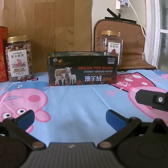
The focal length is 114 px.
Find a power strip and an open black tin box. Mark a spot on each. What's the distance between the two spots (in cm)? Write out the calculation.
Power strip: at (122, 2), depth ≈ 40.1 cm
Open black tin box: at (82, 69), depth ≈ 30.3 cm
Offset in the image plane ≈ 41.3 cm
Depth offset = 40.1 - 30.3 = 9.8 cm
Straight-line distance = √(offset in the image plane² + depth offset²) = √(41.3² + 9.8²) = 42.4 cm
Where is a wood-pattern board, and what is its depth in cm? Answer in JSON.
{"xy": [20, 13], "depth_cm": 38.1}
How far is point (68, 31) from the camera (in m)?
0.473
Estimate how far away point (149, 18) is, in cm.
51.6
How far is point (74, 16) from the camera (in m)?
0.449
